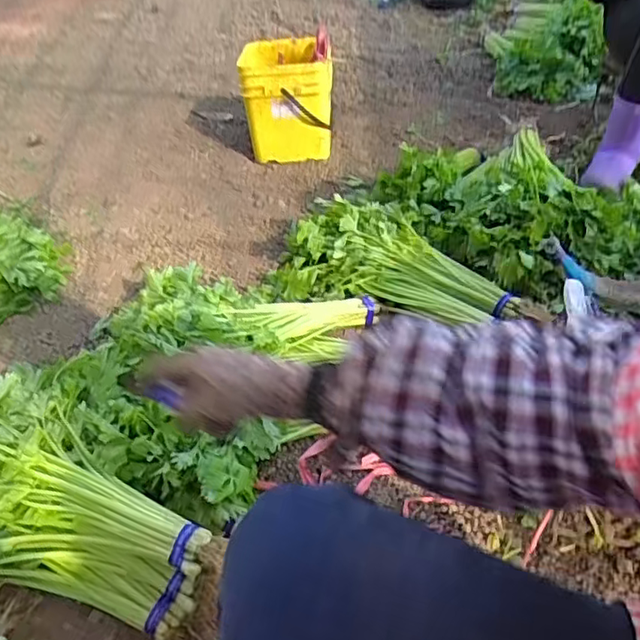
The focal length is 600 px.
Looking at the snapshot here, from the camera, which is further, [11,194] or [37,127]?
[37,127]

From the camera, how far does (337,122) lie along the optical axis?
1829 millimetres

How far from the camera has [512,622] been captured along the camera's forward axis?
0.327m

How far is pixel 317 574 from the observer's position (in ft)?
1.085

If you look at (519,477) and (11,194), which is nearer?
(519,477)

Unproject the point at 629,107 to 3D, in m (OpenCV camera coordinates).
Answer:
(0.733, -0.504, 1.422)

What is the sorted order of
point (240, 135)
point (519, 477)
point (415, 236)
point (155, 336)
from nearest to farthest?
point (519, 477), point (155, 336), point (415, 236), point (240, 135)

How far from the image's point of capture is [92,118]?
196.2 centimetres

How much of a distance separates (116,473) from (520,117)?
5.191 ft

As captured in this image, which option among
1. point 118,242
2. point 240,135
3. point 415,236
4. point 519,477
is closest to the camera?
point 519,477

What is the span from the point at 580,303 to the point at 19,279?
99.8cm

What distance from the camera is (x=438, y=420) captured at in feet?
1.229

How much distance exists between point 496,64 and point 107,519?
199.2 centimetres

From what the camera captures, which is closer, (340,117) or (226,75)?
(340,117)

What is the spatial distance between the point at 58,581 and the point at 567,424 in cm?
69.3

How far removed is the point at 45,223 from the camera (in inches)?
58.48

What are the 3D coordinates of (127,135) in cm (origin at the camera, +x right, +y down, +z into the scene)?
(-59.2, -56.6, 184.6)

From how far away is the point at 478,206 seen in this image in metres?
1.250

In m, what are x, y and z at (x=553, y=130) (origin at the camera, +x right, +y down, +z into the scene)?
(0.672, -0.546, 1.731)

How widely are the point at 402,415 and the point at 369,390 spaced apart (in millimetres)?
27

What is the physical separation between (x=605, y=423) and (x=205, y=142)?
165.9cm

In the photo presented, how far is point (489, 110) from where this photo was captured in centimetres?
187.7

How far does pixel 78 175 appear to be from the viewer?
65.97 inches
